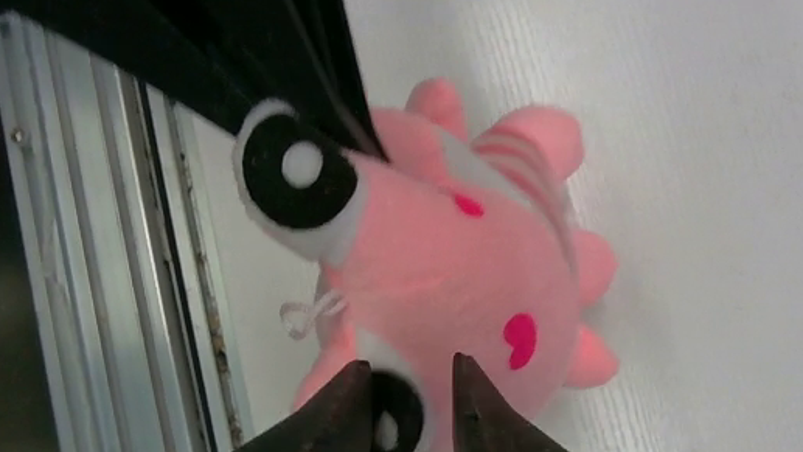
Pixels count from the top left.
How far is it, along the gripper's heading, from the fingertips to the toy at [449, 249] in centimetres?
2.6 centimetres
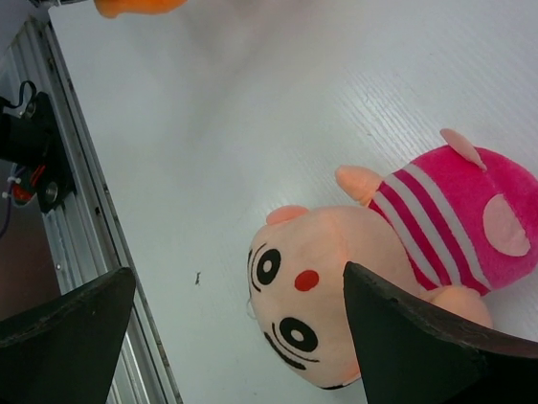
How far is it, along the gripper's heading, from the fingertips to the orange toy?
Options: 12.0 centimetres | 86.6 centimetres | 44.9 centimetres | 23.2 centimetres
23.2 centimetres
